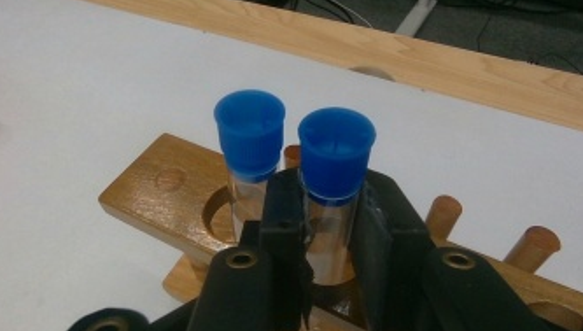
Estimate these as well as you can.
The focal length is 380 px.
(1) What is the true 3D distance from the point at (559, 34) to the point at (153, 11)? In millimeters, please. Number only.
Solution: 1557
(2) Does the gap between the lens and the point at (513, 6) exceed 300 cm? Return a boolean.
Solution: false
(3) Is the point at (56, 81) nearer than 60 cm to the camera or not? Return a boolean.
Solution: true
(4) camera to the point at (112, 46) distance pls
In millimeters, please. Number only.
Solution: 344
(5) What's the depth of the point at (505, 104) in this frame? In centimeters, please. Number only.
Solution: 30.0
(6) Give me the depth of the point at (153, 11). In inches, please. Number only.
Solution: 16.7
